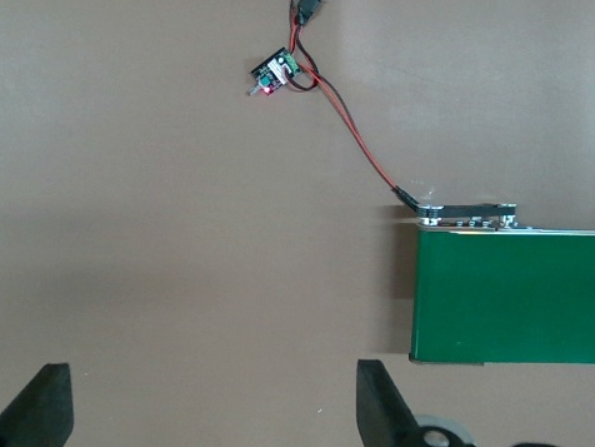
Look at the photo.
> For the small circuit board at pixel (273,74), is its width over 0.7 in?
yep
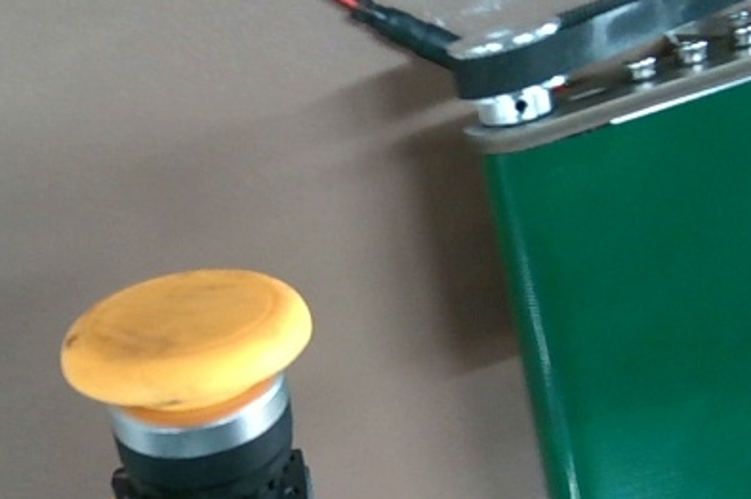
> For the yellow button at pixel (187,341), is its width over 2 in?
nope
